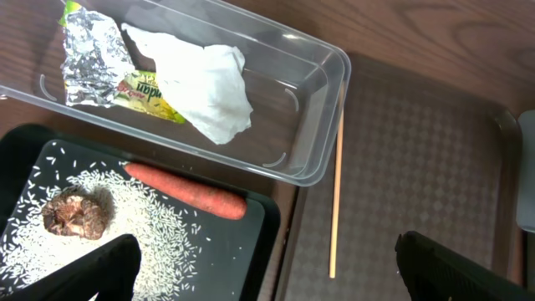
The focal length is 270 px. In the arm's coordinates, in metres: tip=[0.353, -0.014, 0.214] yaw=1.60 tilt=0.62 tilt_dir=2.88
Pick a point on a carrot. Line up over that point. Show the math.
Carrot: pixel (211, 199)
Going straight down, the gripper lands at: (231, 206)
Error right in the image ≈ -0.021 m
Error up in the image ≈ 0.008 m
Image right, in the arm's axes = (cos(yaw), sin(yaw)) = (cos(1.60), sin(1.60)) = (-0.029, 1.000)
Image up, in the arm's axes = (-sin(yaw), cos(yaw)) = (-1.000, -0.029)
Move = error right * image right + error up * image up = -0.021 * (-0.029, 1.000) + 0.008 * (-1.000, -0.029) = (-0.007, -0.021) m
Goal = tip + move = (0.353, -0.014) + (-0.007, -0.021) = (0.346, -0.035) m
Distance to move = sqrt((-0.007)^2 + (-0.021)^2) = 0.022 m
Lined up already (within 0.02 m)? 0.022 >= 0.02, so no
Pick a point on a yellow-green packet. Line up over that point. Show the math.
Yellow-green packet: pixel (138, 96)
Going straight down, the gripper lands at: (231, 206)
Error right in the image ≈ -0.101 m
Error up in the image ≈ 0.115 m
Image right, in the arm's axes = (cos(yaw), sin(yaw)) = (cos(1.60), sin(1.60)) = (-0.029, 1.000)
Image up, in the arm's axes = (-sin(yaw), cos(yaw)) = (-1.000, -0.029)
Move = error right * image right + error up * image up = -0.101 * (-0.029, 1.000) + 0.115 * (-1.000, -0.029) = (-0.112, -0.104) m
Goal = tip + move = (0.353, -0.014) + (-0.112, -0.104) = (0.241, -0.118) m
Distance to move = sqrt((-0.112)^2 + (-0.104)^2) = 0.153 m
Lined up already (within 0.02 m)? 0.153 >= 0.02, so no
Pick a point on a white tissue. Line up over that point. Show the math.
White tissue: pixel (201, 84)
Going straight down, the gripper lands at: (231, 206)
Error right in the image ≈ -0.034 m
Error up in the image ≈ 0.129 m
Image right, in the arm's axes = (cos(yaw), sin(yaw)) = (cos(1.60), sin(1.60)) = (-0.029, 1.000)
Image up, in the arm's axes = (-sin(yaw), cos(yaw)) = (-1.000, -0.029)
Move = error right * image right + error up * image up = -0.034 * (-0.029, 1.000) + 0.129 * (-1.000, -0.029) = (-0.128, -0.038) m
Goal = tip + move = (0.353, -0.014) + (-0.128, -0.038) = (0.225, -0.052) m
Distance to move = sqrt((-0.128)^2 + (-0.038)^2) = 0.134 m
Lined up already (within 0.02 m)? 0.134 >= 0.02, so no
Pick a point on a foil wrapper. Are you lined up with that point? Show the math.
Foil wrapper: pixel (97, 66)
Going straight down, the gripper lands at: (231, 206)
Error right in the image ≈ -0.143 m
Error up in the image ≈ 0.144 m
Image right, in the arm's axes = (cos(yaw), sin(yaw)) = (cos(1.60), sin(1.60)) = (-0.029, 1.000)
Image up, in the arm's axes = (-sin(yaw), cos(yaw)) = (-1.000, -0.029)
Move = error right * image right + error up * image up = -0.143 * (-0.029, 1.000) + 0.144 * (-1.000, -0.029) = (-0.140, -0.147) m
Goal = tip + move = (0.353, -0.014) + (-0.140, -0.147) = (0.213, -0.161) m
Distance to move = sqrt((-0.140)^2 + (-0.147)^2) = 0.203 m
Lined up (within 0.02 m)? 0.203 >= 0.02, so no
